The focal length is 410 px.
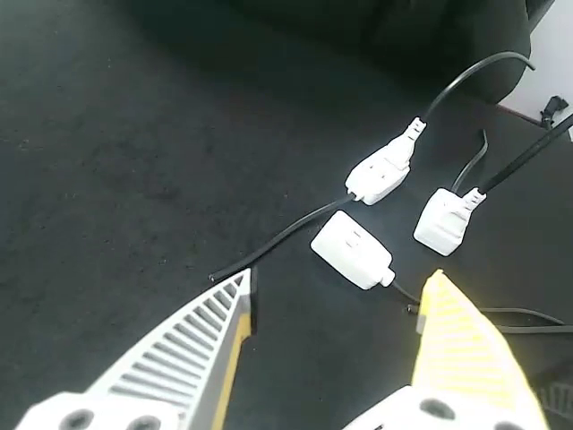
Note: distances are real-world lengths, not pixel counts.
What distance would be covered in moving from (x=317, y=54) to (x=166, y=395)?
1.297 feet

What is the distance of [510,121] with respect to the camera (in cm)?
42.0

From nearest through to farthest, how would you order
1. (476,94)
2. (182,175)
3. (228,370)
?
(228,370)
(182,175)
(476,94)

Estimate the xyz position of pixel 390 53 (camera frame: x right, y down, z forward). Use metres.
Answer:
(0.119, -0.166, 0.430)

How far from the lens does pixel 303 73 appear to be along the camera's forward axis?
39.3cm

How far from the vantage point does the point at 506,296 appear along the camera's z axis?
0.292 metres

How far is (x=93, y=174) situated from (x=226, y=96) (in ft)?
0.434

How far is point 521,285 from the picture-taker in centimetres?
30.1

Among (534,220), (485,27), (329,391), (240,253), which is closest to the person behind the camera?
(329,391)

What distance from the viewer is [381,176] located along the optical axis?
1.018ft

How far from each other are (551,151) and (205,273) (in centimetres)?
36.3

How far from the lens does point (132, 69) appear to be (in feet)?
1.127

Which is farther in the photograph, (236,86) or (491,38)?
(491,38)

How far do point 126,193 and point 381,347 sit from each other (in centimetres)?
19.1

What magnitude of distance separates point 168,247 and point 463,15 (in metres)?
0.341

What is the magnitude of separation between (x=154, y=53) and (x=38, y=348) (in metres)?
0.259

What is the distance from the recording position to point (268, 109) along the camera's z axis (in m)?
0.352

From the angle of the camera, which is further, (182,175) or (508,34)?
(508,34)

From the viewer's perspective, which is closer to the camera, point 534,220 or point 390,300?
point 390,300

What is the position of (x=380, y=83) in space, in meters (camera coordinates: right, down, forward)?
(0.104, -0.128, 0.411)

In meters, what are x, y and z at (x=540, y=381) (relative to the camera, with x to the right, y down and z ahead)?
(0.168, 0.109, 0.260)

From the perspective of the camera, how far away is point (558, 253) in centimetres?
32.8

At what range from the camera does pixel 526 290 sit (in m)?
0.299
